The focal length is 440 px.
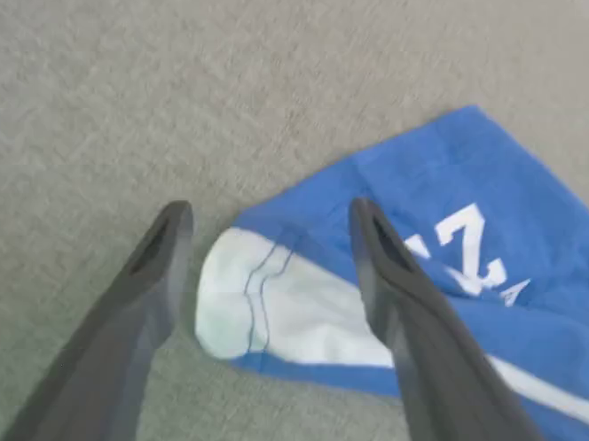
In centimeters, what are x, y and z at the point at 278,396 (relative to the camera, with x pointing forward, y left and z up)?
(13.3, 0.5, -5.2)

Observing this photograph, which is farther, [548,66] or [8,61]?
[548,66]

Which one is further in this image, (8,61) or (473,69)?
(473,69)

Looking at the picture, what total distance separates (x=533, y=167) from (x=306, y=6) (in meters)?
0.117

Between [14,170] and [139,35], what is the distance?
0.056 meters

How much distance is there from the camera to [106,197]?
11.7cm

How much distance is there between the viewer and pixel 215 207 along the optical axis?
0.429ft

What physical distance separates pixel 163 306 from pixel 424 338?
0.159ft

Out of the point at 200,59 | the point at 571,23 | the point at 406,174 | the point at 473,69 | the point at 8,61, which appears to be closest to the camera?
the point at 8,61

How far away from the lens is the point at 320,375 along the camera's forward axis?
0.434 ft

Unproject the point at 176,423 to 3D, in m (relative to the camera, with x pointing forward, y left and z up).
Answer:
(0.119, 0.032, -0.055)

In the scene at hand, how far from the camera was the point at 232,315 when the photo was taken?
0.123 m

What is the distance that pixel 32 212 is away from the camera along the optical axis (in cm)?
10.8

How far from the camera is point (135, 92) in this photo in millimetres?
125

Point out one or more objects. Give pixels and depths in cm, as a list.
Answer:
- striped leg hem [238, 297]: 12.4 cm

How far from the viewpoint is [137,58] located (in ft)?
0.416

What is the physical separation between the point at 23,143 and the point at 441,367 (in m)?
0.111

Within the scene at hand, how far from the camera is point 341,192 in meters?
0.151
